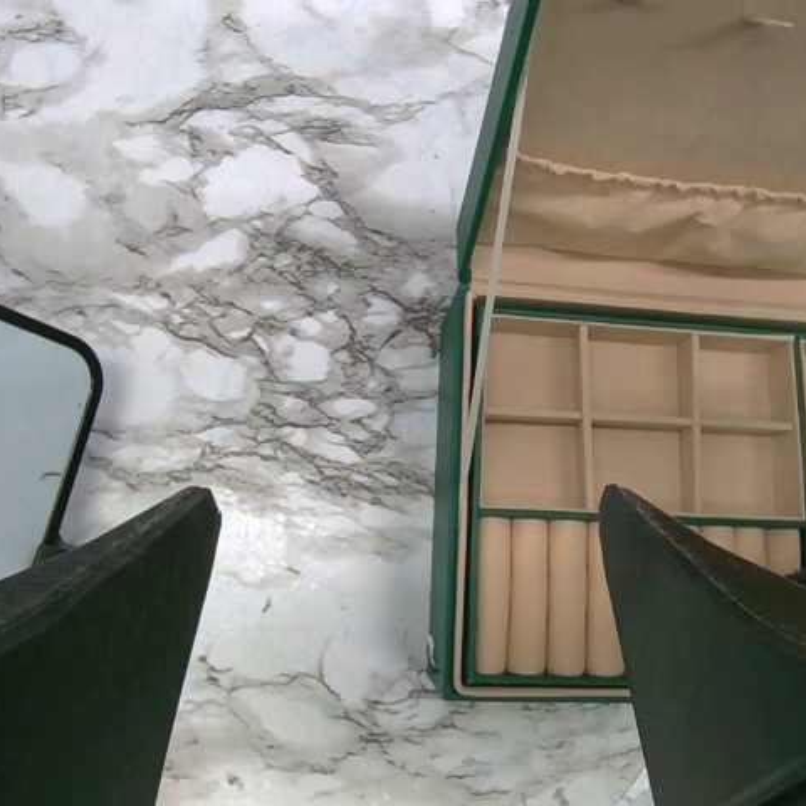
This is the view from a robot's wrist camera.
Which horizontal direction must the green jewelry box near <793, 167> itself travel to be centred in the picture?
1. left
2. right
1
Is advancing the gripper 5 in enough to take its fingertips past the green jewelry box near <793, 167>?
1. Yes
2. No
2
